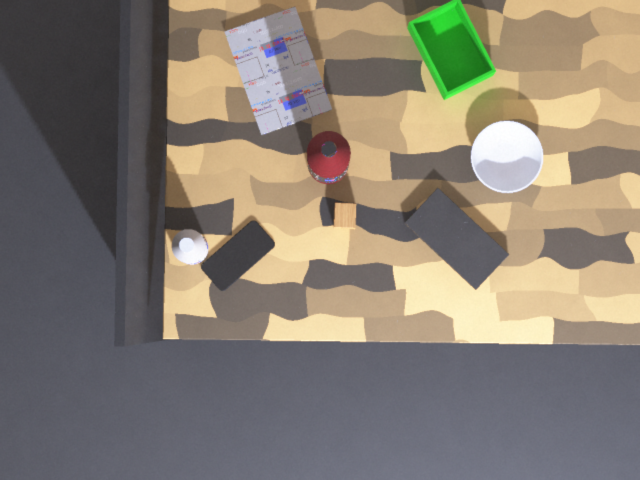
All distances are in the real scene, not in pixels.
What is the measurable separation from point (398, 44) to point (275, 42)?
0.863ft

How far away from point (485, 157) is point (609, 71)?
1.065 feet

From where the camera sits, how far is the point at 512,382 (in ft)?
13.394

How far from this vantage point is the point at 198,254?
3375 millimetres

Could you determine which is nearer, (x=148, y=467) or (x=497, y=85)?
(x=497, y=85)

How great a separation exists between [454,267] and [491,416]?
2.437 ft

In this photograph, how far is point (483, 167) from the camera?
3.481m

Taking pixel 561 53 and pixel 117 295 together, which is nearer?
pixel 117 295

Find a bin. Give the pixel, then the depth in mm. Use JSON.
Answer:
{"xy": [451, 48], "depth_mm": 3502}

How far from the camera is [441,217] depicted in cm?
346.2

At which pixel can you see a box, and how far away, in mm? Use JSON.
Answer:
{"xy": [456, 238], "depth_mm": 3460}

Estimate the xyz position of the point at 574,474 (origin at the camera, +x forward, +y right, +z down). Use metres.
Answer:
(4.072, 0.632, 0.583)

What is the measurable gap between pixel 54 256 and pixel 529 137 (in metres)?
1.299

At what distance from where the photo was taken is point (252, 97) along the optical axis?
3487 mm

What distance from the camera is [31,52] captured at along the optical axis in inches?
162.21

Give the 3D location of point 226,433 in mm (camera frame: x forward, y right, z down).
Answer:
(4076, -233, 481)

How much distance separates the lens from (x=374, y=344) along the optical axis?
160.89 inches

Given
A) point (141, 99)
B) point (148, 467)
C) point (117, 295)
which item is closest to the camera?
point (117, 295)

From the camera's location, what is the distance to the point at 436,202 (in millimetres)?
3463
